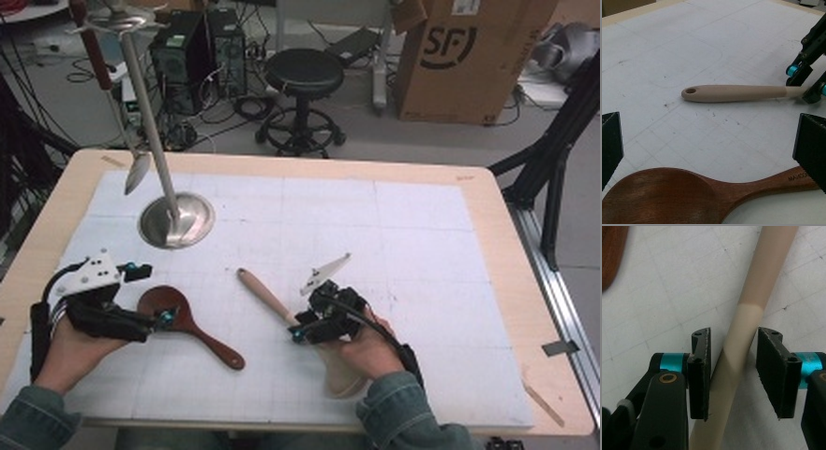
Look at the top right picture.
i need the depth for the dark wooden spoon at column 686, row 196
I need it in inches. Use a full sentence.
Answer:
The depth of the dark wooden spoon at column 686, row 196 is 6.3 inches.
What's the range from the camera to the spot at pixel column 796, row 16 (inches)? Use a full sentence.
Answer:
Along the camera's viewing axis, the spot at pixel column 796, row 16 is 20.4 inches out.
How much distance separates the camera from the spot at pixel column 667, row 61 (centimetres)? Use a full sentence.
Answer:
From the viewpoint of this photo, the spot at pixel column 667, row 61 is 31.3 centimetres away.
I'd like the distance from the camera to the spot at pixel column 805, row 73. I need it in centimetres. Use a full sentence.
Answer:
From where the picture was taken, the spot at pixel column 805, row 73 is about 28.8 centimetres away.
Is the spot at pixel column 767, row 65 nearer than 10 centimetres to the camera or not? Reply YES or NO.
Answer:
NO
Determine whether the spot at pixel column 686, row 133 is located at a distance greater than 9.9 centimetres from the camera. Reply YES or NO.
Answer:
YES
